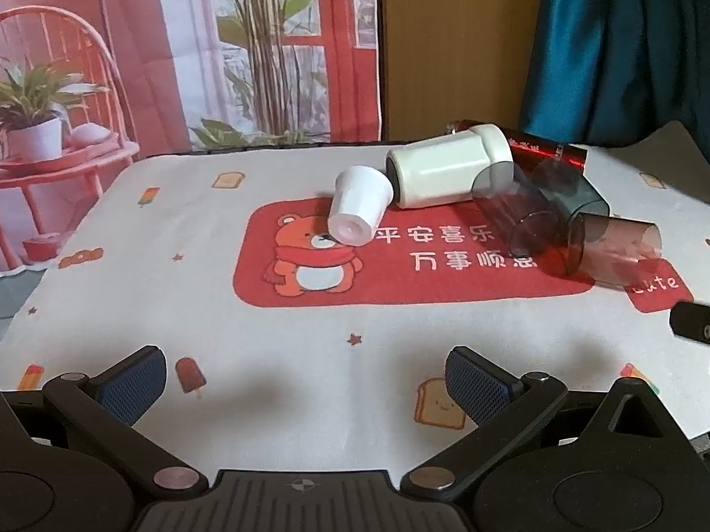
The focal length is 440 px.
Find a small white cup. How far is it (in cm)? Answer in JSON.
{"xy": [363, 195], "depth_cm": 42.4}
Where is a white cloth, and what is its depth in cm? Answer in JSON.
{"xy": [295, 394], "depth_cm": 31.0}
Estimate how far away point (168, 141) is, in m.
0.81
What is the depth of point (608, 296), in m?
0.35
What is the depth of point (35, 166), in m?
0.77
